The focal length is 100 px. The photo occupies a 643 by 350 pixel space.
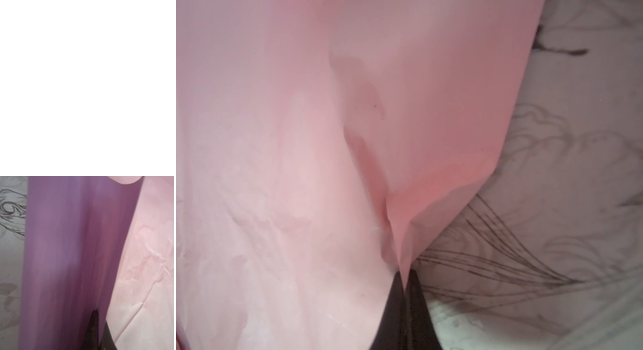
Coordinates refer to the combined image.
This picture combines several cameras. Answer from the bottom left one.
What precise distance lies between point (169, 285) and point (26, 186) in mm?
208

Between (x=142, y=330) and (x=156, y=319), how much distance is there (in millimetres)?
24

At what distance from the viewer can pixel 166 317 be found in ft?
0.39

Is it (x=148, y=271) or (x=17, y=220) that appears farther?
(x=148, y=271)

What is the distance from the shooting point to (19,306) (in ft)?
0.29

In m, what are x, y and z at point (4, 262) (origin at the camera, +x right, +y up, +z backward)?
(-0.068, 0.000, -0.090)

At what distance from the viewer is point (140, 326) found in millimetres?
109

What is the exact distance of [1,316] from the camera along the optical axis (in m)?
0.08

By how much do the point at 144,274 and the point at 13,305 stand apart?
137 millimetres

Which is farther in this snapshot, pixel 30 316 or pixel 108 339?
pixel 30 316

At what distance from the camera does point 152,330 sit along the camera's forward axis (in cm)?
11.0

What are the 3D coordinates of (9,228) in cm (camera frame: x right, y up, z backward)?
(-6.8, 2.9, -9.5)

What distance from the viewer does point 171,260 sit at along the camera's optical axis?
0.13 metres

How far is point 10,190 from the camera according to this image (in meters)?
0.10

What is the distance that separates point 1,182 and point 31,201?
27 mm

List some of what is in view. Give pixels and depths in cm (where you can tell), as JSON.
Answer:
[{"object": "lilac sheet", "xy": [62, 251]}, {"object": "pink paper", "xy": [167, 266], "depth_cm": 13.0}]

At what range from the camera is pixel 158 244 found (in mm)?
127

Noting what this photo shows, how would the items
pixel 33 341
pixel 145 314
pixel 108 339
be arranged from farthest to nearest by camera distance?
pixel 145 314 → pixel 33 341 → pixel 108 339
